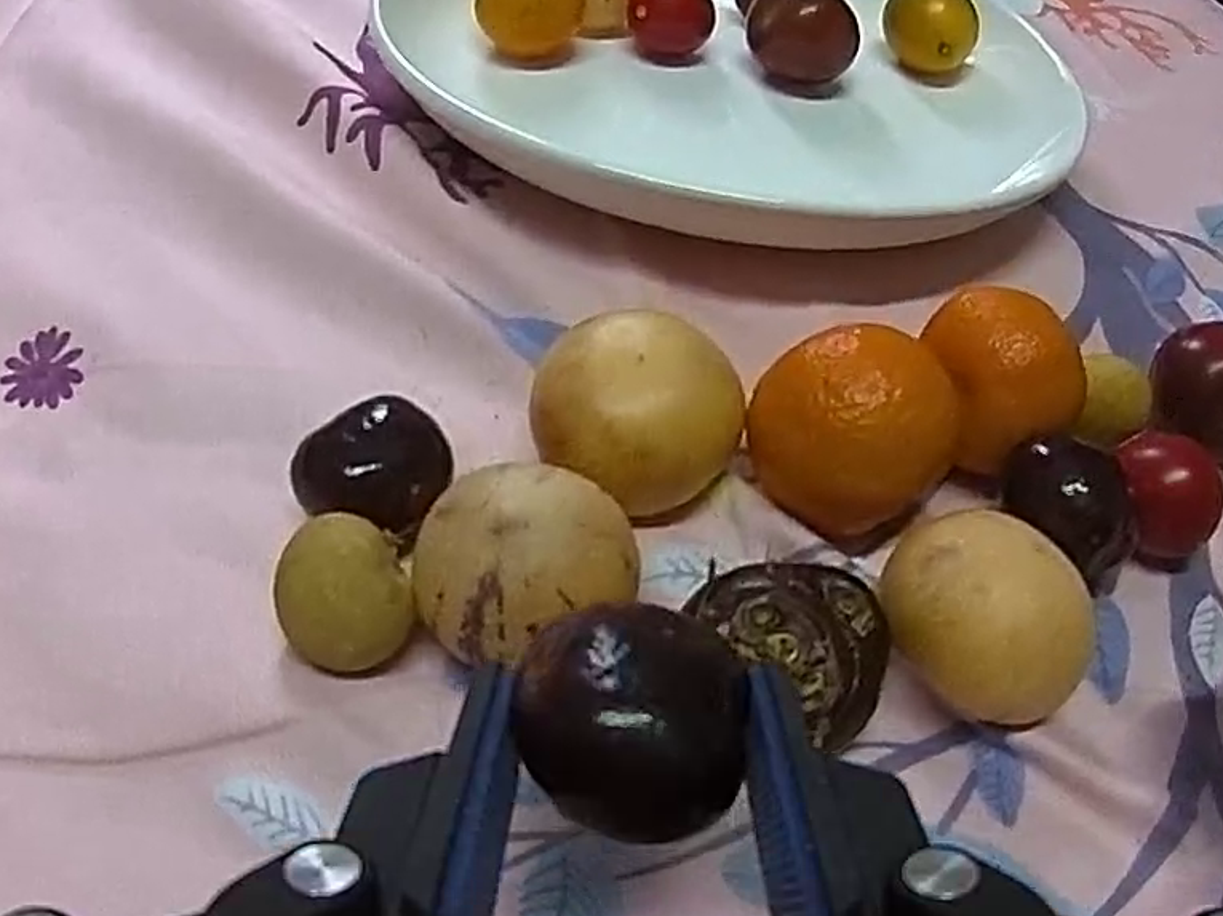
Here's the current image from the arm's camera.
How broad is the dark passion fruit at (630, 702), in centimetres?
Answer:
2.7 centimetres
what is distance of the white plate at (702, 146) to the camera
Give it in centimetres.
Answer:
30.8 centimetres
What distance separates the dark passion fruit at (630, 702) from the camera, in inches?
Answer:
4.3 inches
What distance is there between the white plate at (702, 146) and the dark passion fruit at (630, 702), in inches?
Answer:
9.3 inches
